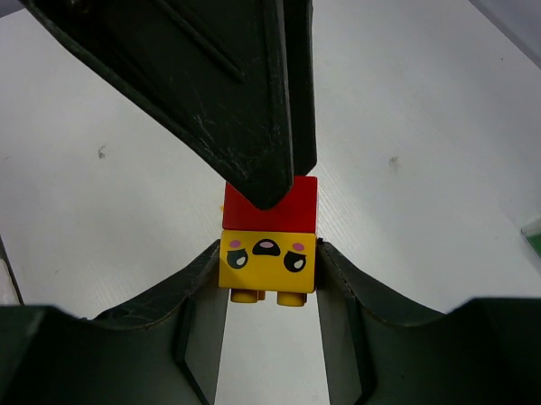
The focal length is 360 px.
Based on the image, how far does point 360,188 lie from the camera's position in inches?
16.38

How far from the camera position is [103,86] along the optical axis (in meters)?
0.464

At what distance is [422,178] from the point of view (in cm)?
42.0

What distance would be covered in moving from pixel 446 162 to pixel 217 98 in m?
0.404

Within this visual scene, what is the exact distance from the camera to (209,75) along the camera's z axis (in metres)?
0.092

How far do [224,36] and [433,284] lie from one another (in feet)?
1.213

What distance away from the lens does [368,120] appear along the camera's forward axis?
0.446 meters

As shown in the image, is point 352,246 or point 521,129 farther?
point 521,129

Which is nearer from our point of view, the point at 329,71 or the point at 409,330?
the point at 409,330

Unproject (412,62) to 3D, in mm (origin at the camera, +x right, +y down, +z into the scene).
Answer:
(192, -189, 475)

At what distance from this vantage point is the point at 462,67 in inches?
18.62

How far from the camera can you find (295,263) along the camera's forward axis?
114 millimetres

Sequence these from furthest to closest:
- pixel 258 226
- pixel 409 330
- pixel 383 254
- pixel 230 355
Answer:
pixel 383 254 > pixel 230 355 > pixel 258 226 > pixel 409 330

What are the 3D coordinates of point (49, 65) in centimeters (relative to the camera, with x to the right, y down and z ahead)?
(-30.0, -18.6, 47.6)

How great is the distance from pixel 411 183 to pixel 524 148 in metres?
0.155

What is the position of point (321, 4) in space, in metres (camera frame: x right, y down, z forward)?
(0.074, -0.289, 0.510)

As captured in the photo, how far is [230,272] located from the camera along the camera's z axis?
0.116 m

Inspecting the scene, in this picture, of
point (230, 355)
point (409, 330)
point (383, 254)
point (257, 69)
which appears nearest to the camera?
point (409, 330)

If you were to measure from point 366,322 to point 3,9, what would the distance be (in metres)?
0.702

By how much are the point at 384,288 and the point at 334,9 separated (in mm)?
517

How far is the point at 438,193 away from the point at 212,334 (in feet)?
1.243

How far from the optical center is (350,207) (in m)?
0.408

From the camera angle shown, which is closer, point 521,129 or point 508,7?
point 521,129
